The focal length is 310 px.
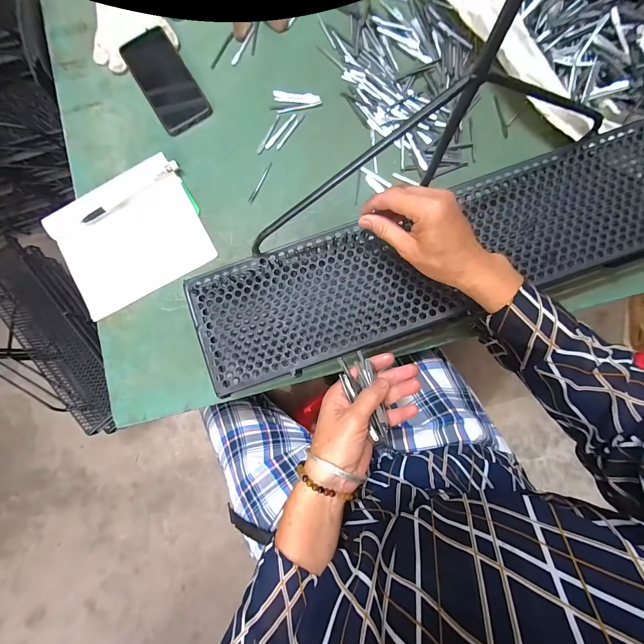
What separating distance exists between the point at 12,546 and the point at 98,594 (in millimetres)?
353

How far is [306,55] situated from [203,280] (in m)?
0.387

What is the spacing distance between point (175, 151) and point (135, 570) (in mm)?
1252

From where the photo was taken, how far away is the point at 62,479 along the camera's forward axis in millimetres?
1025

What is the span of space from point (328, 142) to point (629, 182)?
1.232ft

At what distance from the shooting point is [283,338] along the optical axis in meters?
0.357

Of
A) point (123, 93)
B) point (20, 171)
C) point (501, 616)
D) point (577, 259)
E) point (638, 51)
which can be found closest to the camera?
point (501, 616)

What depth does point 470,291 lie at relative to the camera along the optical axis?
0.292m

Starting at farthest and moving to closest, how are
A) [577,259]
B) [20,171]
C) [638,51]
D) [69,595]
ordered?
[69,595] > [20,171] > [638,51] > [577,259]

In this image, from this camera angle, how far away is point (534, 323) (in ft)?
0.909

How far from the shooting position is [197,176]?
0.453 m

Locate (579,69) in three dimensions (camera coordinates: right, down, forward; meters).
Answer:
(0.341, -0.334, 0.409)

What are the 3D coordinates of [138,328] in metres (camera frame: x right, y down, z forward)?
(-0.259, 0.009, 0.436)

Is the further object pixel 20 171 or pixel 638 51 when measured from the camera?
pixel 20 171

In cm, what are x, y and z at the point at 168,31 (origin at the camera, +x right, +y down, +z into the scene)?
(-23.7, -45.0, 47.8)

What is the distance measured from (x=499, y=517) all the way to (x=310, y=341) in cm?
23.1

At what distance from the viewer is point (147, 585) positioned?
994 mm

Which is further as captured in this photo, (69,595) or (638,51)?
(69,595)

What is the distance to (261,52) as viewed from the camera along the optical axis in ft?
1.550

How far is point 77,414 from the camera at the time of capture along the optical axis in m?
0.841

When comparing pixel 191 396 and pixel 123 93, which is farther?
pixel 123 93

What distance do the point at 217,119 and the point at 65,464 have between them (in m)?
1.188

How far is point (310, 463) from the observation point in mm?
279
